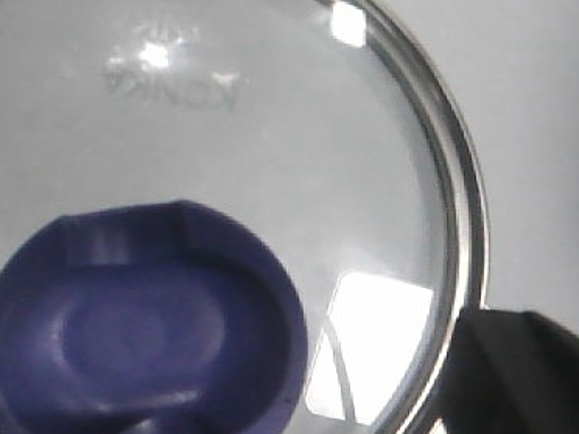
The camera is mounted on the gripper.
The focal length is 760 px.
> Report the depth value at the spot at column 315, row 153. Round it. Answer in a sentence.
The spot at column 315, row 153 is at a depth of 20 cm.
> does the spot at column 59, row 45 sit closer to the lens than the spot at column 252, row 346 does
no
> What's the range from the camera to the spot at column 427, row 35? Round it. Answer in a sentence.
The camera sees the spot at column 427, row 35 at a depth of 20 cm.
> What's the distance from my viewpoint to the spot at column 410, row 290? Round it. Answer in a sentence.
In camera coordinates, the spot at column 410, row 290 has a depth of 21 cm.
